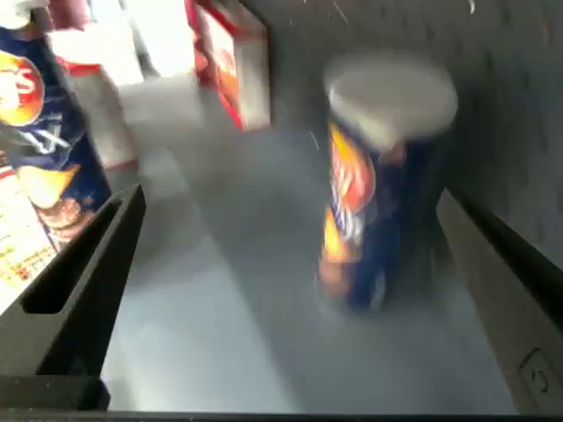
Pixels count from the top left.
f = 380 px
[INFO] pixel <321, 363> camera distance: 0.323 meters
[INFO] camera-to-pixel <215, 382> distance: 0.312 meters
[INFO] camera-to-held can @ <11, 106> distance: 0.232 meters
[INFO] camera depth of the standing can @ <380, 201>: 0.256 meters
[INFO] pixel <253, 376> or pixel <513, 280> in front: Pixel <513, 280>
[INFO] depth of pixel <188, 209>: 0.430 meters
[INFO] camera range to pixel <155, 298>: 0.359 meters
